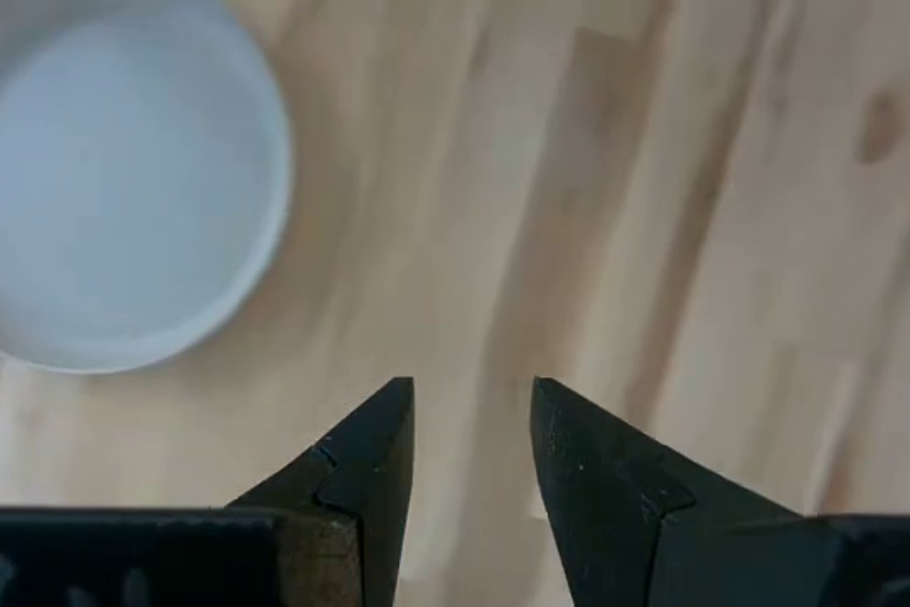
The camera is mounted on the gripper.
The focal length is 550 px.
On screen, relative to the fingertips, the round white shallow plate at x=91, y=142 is higher.
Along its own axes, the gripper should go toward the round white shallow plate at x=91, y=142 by 17.2 cm to the left and 4.2 cm up.
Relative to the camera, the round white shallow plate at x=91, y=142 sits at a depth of 25.9 cm.
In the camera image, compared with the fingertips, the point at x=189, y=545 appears lower.
